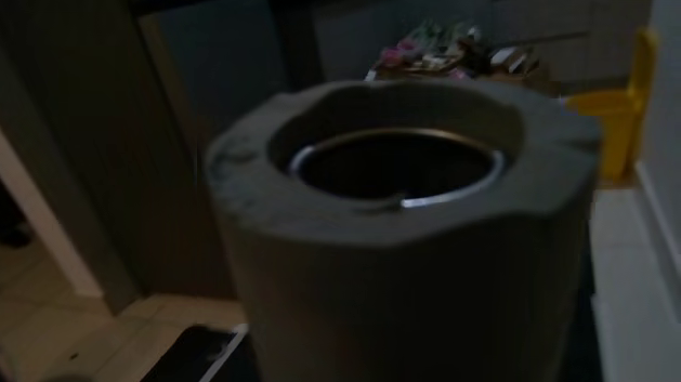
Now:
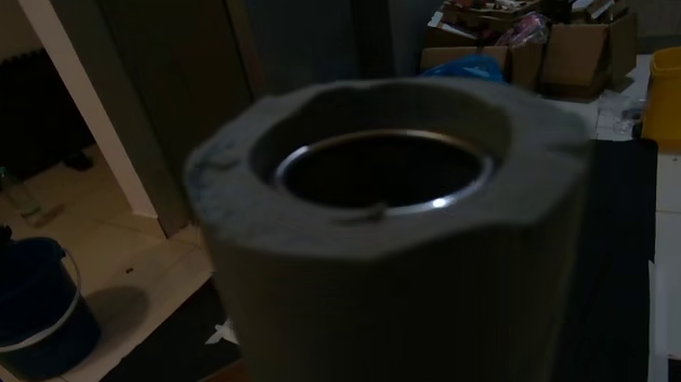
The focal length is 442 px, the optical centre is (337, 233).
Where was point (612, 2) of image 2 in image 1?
[525, 56]
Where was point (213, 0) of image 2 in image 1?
[149, 79]
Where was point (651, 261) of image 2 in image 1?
[593, 296]
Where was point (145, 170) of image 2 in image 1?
[87, 248]
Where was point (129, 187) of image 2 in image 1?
[70, 267]
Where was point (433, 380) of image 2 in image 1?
on the gripper
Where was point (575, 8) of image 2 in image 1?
[493, 62]
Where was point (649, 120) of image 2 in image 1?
hidden
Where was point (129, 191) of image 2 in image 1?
[70, 270]
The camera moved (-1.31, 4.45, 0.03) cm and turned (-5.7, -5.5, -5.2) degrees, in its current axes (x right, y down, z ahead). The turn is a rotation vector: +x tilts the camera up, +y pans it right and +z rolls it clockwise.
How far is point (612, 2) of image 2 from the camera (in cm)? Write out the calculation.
In image 1: (525, 56)
Lens distortion: small
Corrected for the turn = (525, 56) rotated by (5.7, 5.5, 5.2) degrees = (607, 14)
Parallax in y = 14 - 2 = 12 px
Pixels from centre = 14 - 233 = -219 px
Depth = (focal length × move down - pixels from centre × move ahead) / parallax = (442 × 4.45 - (-219) × 0.03) / 12 = (1966.9 - (-6.57)) / 12 = 1973.47 / 12 = 164.5 cm
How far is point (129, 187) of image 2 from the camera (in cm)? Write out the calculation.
In image 1: (70, 267)
Lens distortion: small
Corrected for the turn = (70, 267) rotated by (5.7, 5.5, 5.2) degrees = (125, 201)
Parallax in y = 201 - 187 = 14 px
Pixels from centre = 201 - 233 = -32 px
Depth = (focal length × move down - pixels from centre × move ahead) / parallax = (442 × 4.45 - (-32) × 0.03) / 14 = (1966.9 - (-0.96)) / 14 = 1967.86 / 14 = 140.6 cm
